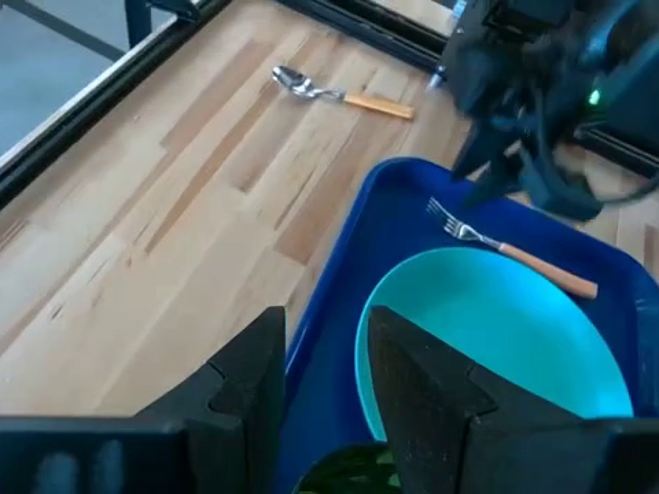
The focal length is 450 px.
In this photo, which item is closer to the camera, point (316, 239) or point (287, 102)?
point (316, 239)

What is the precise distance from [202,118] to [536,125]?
348 mm

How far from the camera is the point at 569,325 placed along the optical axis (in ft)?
1.461

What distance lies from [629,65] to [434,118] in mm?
362

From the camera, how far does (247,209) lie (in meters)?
0.462

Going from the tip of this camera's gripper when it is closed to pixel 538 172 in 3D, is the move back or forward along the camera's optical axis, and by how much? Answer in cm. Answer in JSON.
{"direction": "forward", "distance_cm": 21.2}

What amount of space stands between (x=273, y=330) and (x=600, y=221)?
614mm

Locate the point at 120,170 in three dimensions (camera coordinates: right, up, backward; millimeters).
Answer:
(-218, 79, -444)

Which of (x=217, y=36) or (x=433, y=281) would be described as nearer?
(x=433, y=281)

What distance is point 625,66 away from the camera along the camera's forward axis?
262 mm

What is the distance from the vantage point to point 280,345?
86mm

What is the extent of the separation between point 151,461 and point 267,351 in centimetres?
4.4

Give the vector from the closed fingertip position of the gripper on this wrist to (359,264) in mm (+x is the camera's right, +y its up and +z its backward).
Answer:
(28, 2, -353)

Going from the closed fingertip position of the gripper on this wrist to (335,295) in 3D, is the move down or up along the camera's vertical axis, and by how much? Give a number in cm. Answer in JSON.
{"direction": "down", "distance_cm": 2.8}

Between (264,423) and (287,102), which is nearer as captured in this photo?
(264,423)

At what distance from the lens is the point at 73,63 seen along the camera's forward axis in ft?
5.471

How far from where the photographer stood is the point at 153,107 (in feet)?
1.628

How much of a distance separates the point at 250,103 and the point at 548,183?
0.359 metres

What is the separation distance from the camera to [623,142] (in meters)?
0.657

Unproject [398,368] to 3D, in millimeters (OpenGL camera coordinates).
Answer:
(13, -23, -84)

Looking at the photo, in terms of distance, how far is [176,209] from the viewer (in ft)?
1.444

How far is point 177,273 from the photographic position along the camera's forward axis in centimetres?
40.6

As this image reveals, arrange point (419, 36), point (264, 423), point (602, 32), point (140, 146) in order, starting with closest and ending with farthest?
point (264, 423), point (602, 32), point (140, 146), point (419, 36)

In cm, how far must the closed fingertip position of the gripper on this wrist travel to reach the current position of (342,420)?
29.9

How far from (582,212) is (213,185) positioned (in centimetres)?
33.4

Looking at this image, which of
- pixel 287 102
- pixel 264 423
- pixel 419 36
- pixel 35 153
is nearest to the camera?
pixel 264 423

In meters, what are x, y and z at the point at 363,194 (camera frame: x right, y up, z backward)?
(0.035, 0.057, -0.485)
